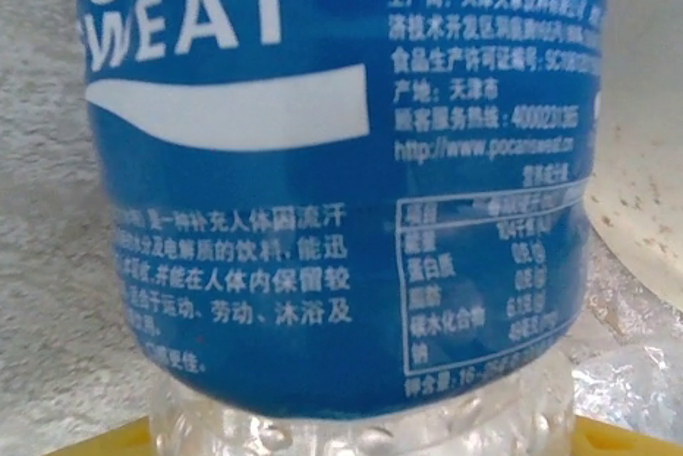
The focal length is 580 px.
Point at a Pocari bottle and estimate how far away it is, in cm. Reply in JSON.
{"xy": [340, 172], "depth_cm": 5.6}
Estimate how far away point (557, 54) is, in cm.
6.3
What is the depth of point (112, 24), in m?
0.063
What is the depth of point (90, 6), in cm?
6.5
